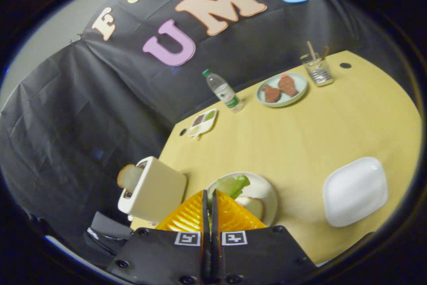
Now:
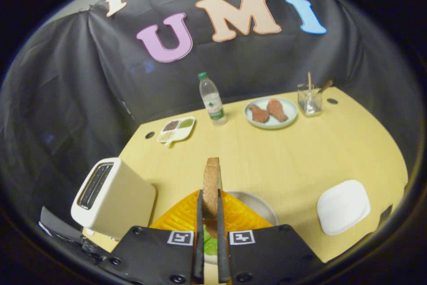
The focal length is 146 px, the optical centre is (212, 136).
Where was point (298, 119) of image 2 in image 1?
[310, 91]
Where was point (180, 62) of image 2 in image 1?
[191, 62]
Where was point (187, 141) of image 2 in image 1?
[211, 131]
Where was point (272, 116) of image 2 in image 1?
[283, 93]
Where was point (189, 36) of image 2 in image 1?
[188, 38]
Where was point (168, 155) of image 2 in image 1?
[197, 147]
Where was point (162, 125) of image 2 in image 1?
[191, 121]
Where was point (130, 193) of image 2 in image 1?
[161, 181]
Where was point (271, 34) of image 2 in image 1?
[259, 14]
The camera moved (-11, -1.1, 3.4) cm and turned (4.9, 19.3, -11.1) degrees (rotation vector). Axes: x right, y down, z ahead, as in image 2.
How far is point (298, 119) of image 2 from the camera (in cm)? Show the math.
Same point in image 1: (310, 91)
Lens distortion: too large to triangulate
Depth by eye: about 48.2 cm
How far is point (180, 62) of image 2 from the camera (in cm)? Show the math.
Same point in image 1: (191, 62)
Lens distortion: too large to triangulate
Depth by eye: about 70.1 cm
